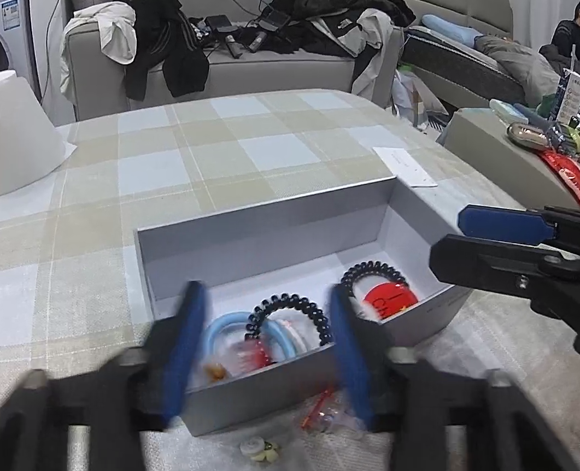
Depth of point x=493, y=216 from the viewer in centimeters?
15.9

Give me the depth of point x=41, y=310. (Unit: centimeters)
18.3

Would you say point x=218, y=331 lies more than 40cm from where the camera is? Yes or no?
no

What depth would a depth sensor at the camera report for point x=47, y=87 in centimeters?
93.3

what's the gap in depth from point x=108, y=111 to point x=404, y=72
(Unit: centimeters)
83.3

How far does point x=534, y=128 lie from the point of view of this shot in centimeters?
36.6

